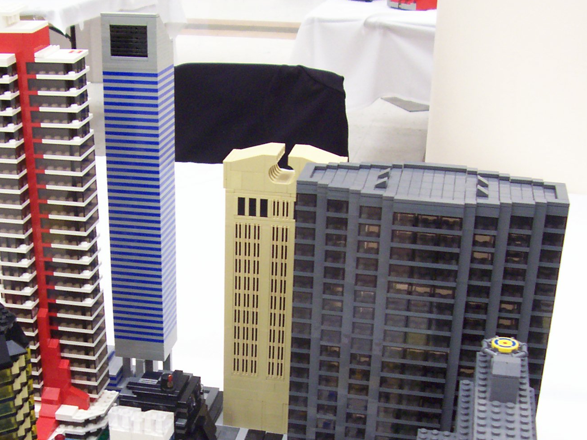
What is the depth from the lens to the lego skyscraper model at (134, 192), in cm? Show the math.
Edge pixels: (136, 14), (145, 368)
Real size across the line of sight: about 32.1 cm
Size in pixels = sqrt((145 - 136)^2 + (368 - 14)^2) = 354 px
Focal length: about 1010 px
Depth = focal length * real size / size in pixels = 1010 * 32.1 / 354 = 91.6 cm
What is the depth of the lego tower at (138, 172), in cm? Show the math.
Edge pixels: (136, 14), (149, 370)
Real size across the line of sight: about 32.3 cm
Size in pixels = sqrt((149 - 136)^2 + (370 - 14)^2) = 356 px
Depth = focal length * real size / size in pixels = 1010 * 32.3 / 356 = 91.6 cm
